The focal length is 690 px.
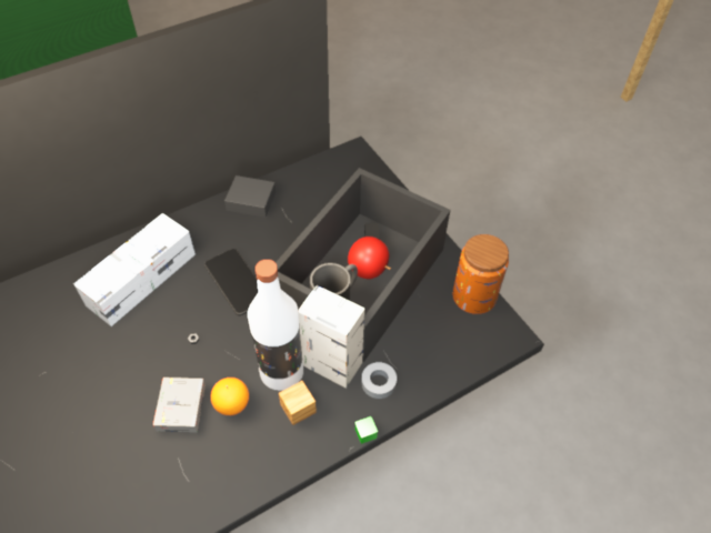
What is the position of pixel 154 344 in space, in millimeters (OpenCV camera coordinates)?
(-359, 140, 1234)

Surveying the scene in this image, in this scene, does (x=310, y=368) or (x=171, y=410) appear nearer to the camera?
(x=171, y=410)

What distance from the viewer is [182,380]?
3.819 ft

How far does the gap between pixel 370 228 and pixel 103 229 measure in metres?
0.643

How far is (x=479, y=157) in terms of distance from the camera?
263.4cm

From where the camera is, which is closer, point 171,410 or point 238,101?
point 171,410

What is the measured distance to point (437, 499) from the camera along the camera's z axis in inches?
72.90

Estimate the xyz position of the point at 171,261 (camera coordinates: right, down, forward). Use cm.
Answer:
(-34.8, -0.9, 130.4)

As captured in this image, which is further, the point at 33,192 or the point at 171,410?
the point at 33,192

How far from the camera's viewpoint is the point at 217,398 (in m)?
1.119

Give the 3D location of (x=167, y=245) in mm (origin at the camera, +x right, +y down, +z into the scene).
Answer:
(-349, -38, 1276)

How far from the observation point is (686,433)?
197.3 cm

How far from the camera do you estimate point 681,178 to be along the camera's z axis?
2.581m

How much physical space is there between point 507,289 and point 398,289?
114.9 centimetres

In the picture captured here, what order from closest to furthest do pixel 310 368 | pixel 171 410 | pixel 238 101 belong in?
pixel 171 410 < pixel 310 368 < pixel 238 101

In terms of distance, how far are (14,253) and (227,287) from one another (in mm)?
537

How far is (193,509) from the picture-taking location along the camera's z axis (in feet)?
3.483

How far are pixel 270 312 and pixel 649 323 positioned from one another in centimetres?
158.9

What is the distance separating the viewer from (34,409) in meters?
1.157

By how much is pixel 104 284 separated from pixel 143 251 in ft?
0.306

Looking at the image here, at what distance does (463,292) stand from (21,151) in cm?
88.5

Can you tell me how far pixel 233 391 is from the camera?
44.10 inches

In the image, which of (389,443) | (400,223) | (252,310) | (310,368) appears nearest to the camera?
(252,310)
